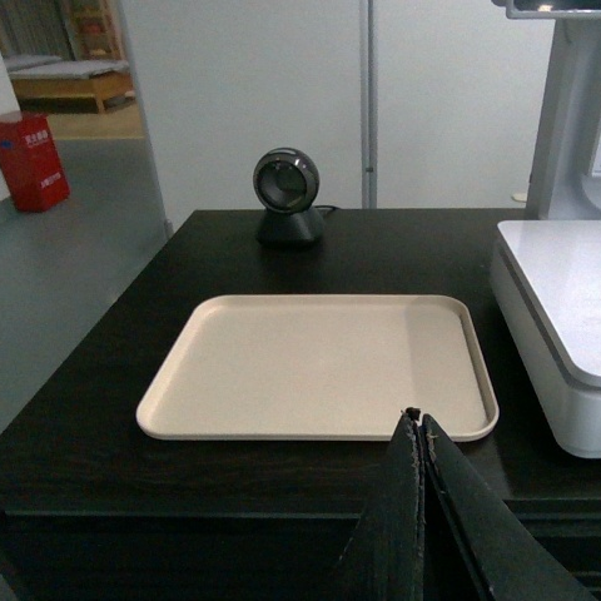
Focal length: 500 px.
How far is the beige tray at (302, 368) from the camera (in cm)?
46.3
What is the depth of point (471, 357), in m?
0.49
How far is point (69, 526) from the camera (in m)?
0.38
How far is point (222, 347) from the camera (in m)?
0.51
